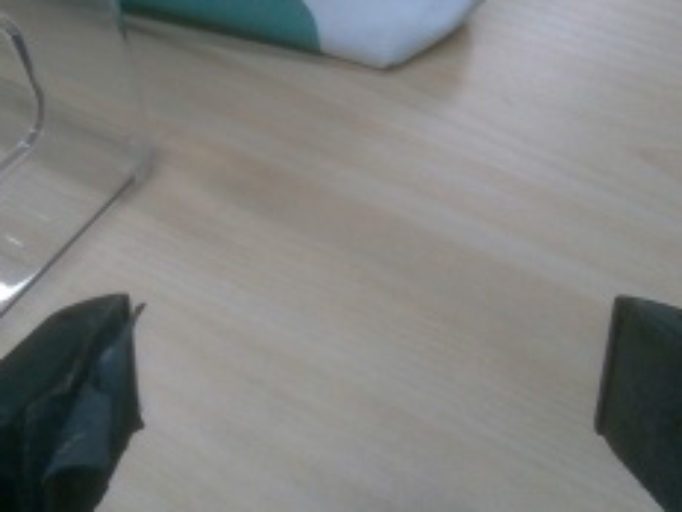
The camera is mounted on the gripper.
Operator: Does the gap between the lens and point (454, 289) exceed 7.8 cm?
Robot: yes
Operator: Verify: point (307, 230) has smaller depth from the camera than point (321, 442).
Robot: no
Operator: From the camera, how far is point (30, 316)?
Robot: 15.9 cm
